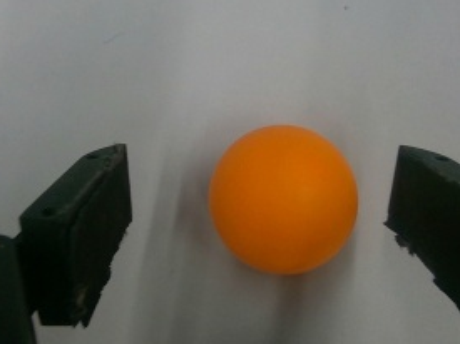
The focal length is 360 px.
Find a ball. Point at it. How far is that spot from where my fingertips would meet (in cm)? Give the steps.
Where the fingertips would meet: at (260, 167), depth ≈ 11.4 cm
Ball: at (285, 197), depth ≈ 8.5 cm
Ahead = object depth − fingertip depth = 8.5 − 11.4 = -2.9 cm
Right of the fingertips ≈ 0.4 cm
Down from the fingertips ≈ 0.5 cm
Total distance = √(ahead² + right² + down²) = √((-2.9)² + 0.4² + 0.5²) = 3.0 cm
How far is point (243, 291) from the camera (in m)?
0.118
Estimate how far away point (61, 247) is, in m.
0.063
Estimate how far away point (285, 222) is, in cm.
8.6
